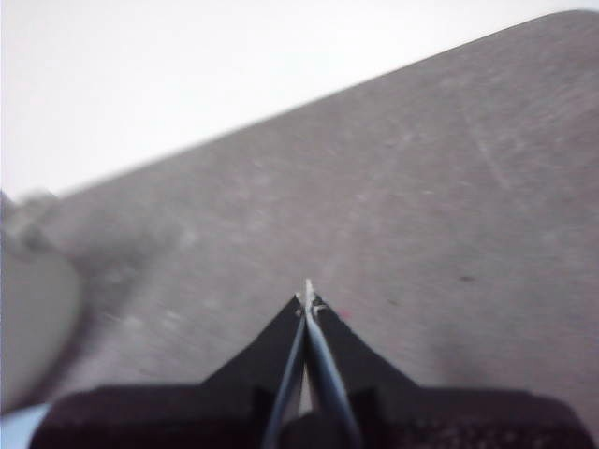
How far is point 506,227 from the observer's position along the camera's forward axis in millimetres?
309

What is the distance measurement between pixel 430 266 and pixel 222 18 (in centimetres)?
53.5

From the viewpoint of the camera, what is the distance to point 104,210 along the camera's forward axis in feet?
2.14

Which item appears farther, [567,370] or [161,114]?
[161,114]

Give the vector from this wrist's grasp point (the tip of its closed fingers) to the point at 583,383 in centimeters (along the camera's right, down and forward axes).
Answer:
(13.4, 5.2, 7.0)

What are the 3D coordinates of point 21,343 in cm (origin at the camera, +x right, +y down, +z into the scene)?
(-21.4, 9.0, 31.6)

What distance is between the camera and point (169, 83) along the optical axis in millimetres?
697

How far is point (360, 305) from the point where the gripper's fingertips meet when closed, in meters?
0.17

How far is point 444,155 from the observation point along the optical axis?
1.395ft

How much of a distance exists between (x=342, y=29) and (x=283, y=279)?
1.571 ft

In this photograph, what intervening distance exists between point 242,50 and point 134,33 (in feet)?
0.55

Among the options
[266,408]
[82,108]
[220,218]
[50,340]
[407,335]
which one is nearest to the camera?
[266,408]

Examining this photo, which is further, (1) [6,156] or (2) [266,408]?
(1) [6,156]

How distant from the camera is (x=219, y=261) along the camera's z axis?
0.41m

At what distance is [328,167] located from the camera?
495 mm

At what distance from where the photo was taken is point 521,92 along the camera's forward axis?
47.9 cm

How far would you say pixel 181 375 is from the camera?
305 millimetres

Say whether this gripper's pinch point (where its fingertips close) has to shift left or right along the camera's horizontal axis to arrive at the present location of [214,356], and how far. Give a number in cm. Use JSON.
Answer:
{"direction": "left", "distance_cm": 6.7}

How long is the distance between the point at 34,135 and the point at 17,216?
1.529ft

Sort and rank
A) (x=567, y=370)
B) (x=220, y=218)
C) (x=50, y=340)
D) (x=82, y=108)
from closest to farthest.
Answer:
(x=567, y=370) < (x=50, y=340) < (x=220, y=218) < (x=82, y=108)

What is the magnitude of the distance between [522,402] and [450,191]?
1.098 feet

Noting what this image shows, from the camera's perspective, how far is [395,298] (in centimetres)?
29.1

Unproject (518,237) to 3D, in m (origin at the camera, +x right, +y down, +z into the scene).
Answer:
(0.148, 0.010, 0.298)

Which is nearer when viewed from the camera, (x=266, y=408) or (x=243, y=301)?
(x=266, y=408)

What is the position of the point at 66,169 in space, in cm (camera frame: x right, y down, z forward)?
(-43.5, -9.7, 76.9)

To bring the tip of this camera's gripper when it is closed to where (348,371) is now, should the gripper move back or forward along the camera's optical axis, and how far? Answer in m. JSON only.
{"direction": "back", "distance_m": 0.050}

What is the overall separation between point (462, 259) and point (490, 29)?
21.42 inches
